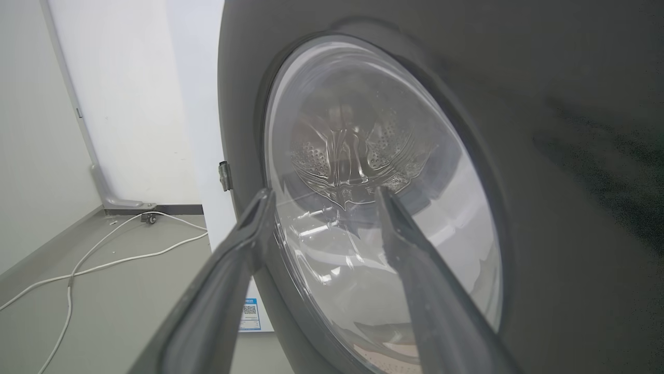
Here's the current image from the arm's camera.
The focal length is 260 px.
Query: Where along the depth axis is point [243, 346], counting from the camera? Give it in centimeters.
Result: It's about 60.2 centimeters away.
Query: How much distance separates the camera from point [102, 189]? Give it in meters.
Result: Around 1.036 meters.
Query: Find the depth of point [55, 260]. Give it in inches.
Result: The depth is 33.0 inches.
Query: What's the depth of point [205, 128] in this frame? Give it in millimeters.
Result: I'd say 390 millimeters.
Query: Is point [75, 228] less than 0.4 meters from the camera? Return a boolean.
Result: false
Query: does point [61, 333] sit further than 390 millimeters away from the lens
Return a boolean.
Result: true
